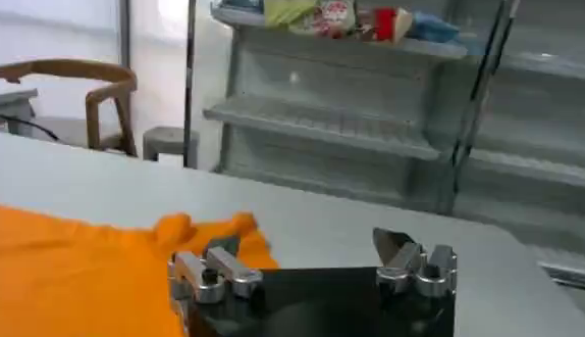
The distance from the camera to the spot at pixel <166, 75> exceeds that to the spot at pixel <444, 237> by 1400mm.
The distance from the camera to the spot at pixel <1, 176> exceeds that to the shirt @ <63, 269> by 162mm.
The spot at pixel <500, 106> appears at a camera distance of 1249mm.
Looking through the camera, the spot at pixel <511, 215> is about 1409mm away.
As for the spot at pixel <513, 39> and the spot at pixel <101, 27>, the farther away is the spot at pixel <101, 27>.
